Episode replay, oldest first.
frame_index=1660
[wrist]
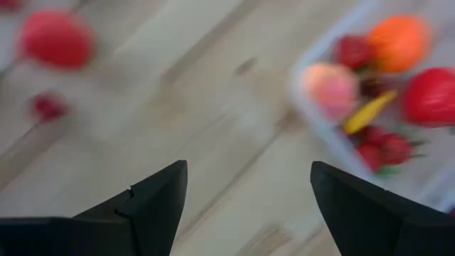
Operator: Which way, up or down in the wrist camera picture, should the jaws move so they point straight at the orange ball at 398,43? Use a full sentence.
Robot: In image space, the end effector points at the orange ball at 398,43 after moving up.
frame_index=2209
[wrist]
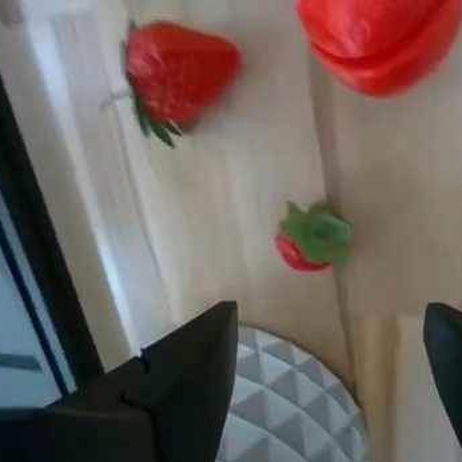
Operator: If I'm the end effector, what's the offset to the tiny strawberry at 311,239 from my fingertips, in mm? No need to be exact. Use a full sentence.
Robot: To bring the fingertips to the tiny strawberry at 311,239, the gripper must move 4 mm to the left, 5 mm up and 46 mm forward.
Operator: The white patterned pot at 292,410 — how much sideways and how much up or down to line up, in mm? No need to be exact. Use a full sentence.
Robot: The planar move that aligns the end effector with the white patterned pot at 292,410 is 10 mm to the left and 57 mm down.
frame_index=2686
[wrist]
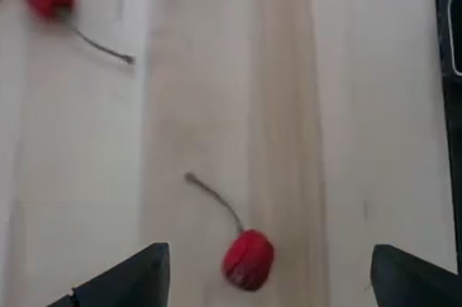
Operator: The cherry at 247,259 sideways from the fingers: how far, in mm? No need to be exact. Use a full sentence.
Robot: Relative to the jaws, the side-to-side position of the cherry at 247,259 is 6 mm to the left.
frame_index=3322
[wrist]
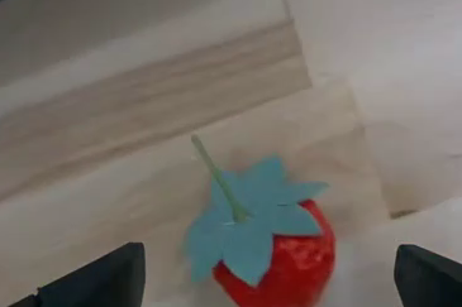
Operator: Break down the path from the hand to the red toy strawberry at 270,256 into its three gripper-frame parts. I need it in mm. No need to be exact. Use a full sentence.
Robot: The arm brings its fingertips to the red toy strawberry at 270,256 by translating the gripper 2 mm to the left, 12 mm up and 19 mm back.
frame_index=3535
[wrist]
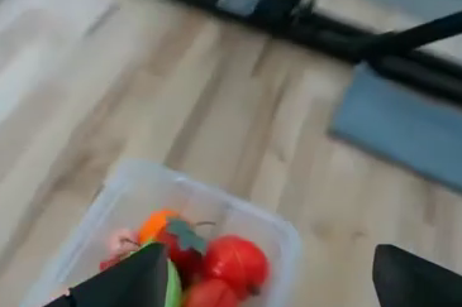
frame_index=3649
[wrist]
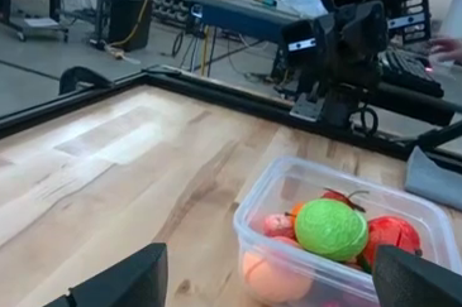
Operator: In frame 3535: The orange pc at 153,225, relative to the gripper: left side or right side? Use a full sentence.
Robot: With the gripper as reference, the orange pc at 153,225 sits to the left.
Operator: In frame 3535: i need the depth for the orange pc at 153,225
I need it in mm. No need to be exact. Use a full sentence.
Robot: The distance between the lens and the orange pc at 153,225 is 362 mm.
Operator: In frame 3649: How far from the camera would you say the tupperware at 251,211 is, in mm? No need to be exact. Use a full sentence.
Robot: Looking through the camera, the tupperware at 251,211 is about 340 mm away.
